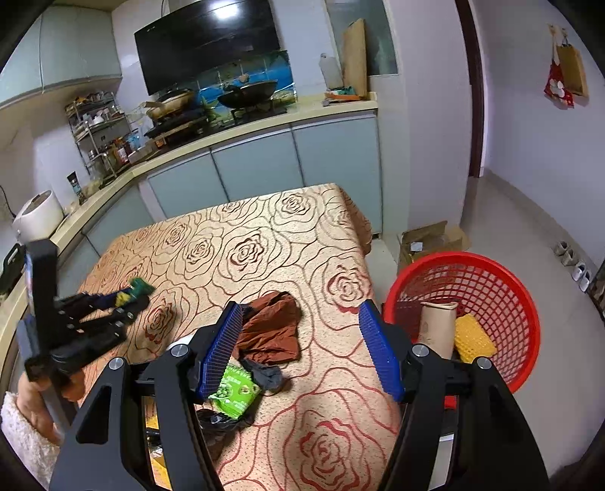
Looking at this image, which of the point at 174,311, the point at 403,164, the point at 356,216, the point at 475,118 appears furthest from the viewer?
the point at 475,118

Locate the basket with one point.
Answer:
(503, 287)

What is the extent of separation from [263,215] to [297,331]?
25.5cm

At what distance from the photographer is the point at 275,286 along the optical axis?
28.7 cm

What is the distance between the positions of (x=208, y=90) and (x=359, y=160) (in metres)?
1.05

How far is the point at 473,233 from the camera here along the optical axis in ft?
3.85

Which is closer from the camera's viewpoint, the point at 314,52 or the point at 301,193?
the point at 301,193

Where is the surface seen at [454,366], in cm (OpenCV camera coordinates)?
(6.0, 4.6, 6.7)

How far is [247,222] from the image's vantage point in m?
0.42

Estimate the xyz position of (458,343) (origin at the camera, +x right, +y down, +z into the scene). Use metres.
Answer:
(0.213, 0.128, 0.242)

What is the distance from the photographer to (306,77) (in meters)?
1.17

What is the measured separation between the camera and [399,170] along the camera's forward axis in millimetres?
858

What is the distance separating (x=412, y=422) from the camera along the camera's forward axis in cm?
4.4

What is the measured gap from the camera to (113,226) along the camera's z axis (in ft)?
2.40

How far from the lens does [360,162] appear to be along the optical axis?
100.7cm

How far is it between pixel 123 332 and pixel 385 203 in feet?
3.83

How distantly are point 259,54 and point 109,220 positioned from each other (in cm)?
117.1

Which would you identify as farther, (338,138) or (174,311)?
(338,138)
